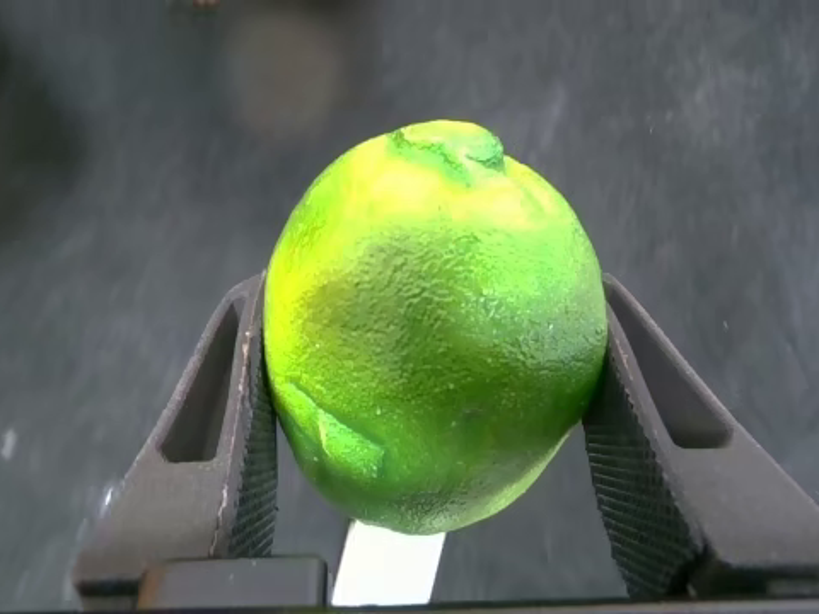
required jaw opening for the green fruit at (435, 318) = 5 centimeters
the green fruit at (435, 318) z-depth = 7 centimeters
